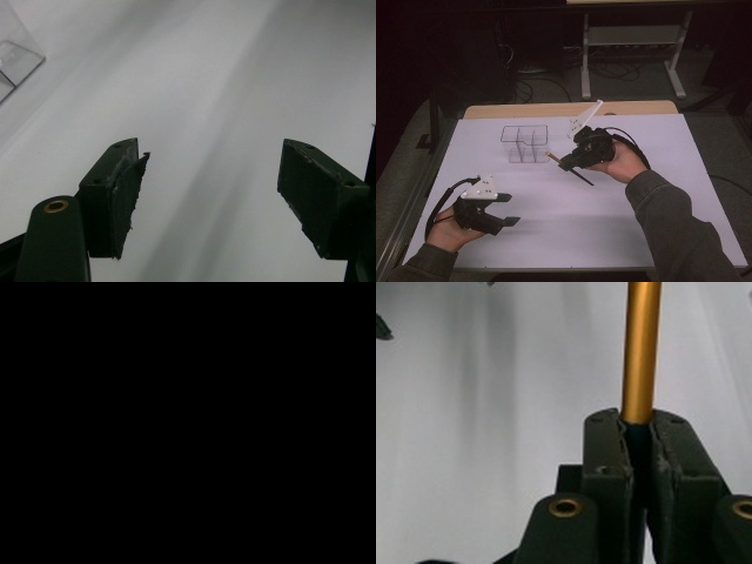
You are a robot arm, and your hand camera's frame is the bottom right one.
Guess how far point (662, 382) is from the lens. Answer in m.

0.282 m.

Depth of the makeup brush @ (641, 328) from the viewer? Answer in m.

0.086 m.

how much farther is point (482, 318) compared to point (687, 448)
Answer in m.

0.247 m.

